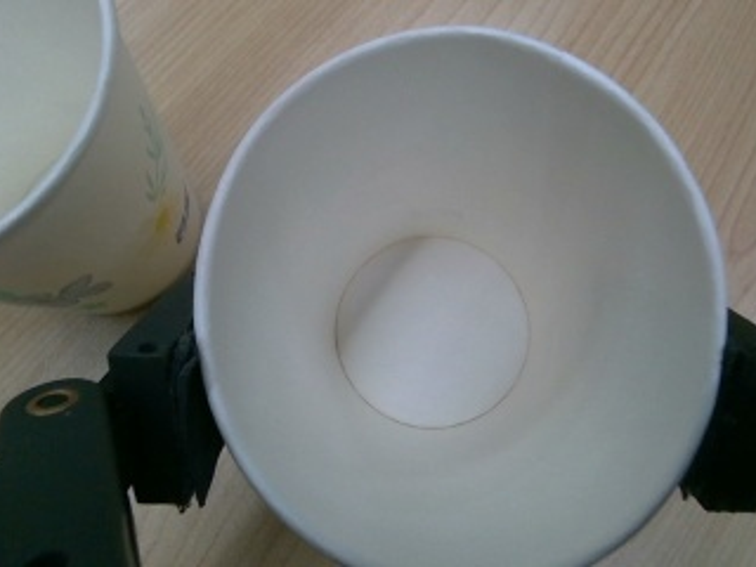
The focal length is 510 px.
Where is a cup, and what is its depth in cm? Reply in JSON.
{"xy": [459, 315], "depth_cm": 13.0}
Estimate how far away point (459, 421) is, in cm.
12.0
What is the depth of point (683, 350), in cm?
7.2
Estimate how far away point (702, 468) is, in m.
0.073
